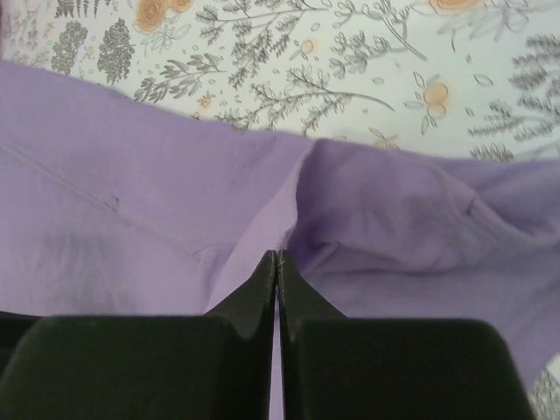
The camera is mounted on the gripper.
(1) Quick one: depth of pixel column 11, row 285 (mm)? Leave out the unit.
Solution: 453
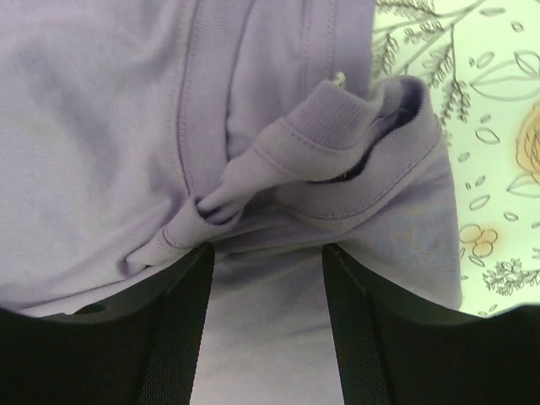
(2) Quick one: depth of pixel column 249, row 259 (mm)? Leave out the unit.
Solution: 155
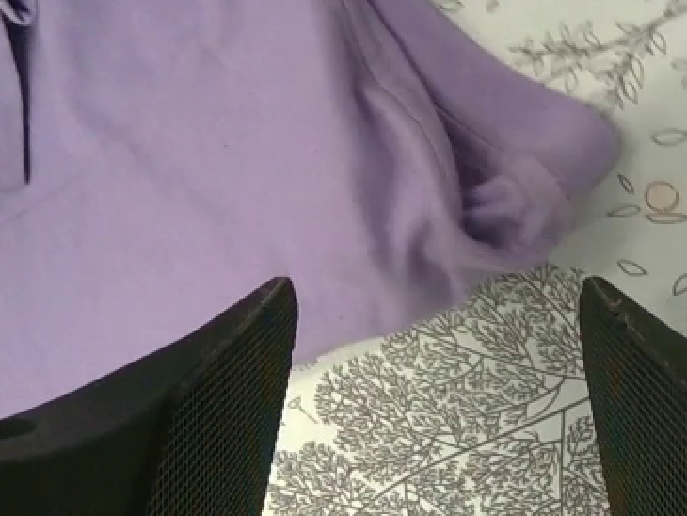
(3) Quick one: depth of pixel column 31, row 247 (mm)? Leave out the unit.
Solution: 280
